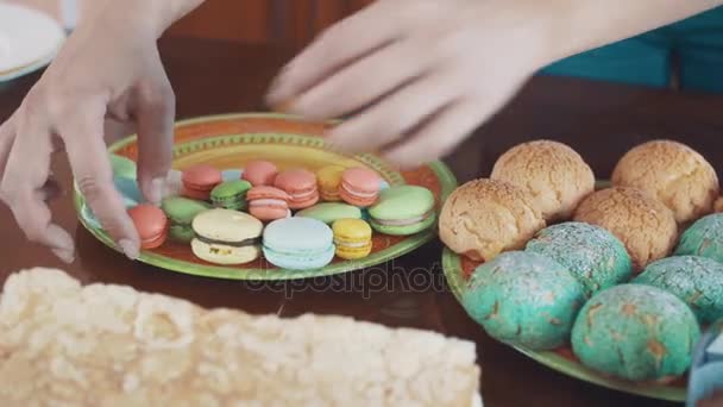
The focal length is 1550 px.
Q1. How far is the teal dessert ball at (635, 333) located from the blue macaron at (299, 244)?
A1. 23.4 cm

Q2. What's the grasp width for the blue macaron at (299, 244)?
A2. About 4.7 cm across.

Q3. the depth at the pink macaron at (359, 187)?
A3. It's roughly 109.8 cm from the lens.

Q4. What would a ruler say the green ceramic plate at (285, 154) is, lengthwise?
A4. around 29.1 cm

